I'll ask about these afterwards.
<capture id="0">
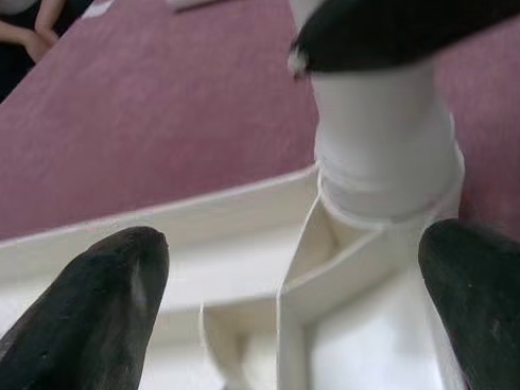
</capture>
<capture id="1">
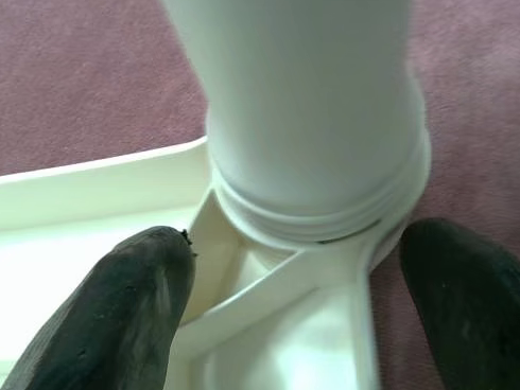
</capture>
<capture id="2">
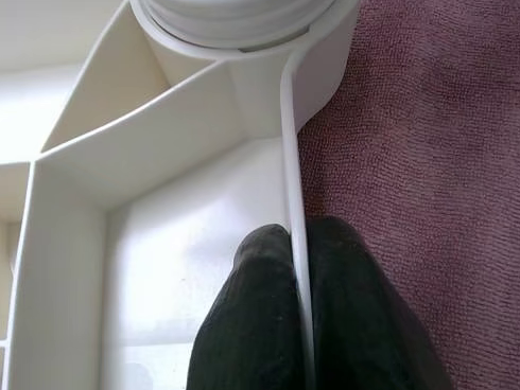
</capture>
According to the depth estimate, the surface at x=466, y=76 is 5.2 inches from the camera.
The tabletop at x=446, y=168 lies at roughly 4.8 inches from the camera.
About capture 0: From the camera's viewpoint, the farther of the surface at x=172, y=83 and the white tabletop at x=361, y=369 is the surface at x=172, y=83.
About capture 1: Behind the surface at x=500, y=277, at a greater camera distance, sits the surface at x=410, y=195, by 1.1 inches.
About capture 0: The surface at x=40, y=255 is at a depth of 9.6 inches.
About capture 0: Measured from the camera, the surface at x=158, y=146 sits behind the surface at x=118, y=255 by 9.7 inches.
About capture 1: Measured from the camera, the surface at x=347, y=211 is 3.7 inches away.
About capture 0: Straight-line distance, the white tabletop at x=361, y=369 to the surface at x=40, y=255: 7.3 inches.
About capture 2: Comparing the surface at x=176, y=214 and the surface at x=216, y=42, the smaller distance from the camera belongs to the surface at x=216, y=42.
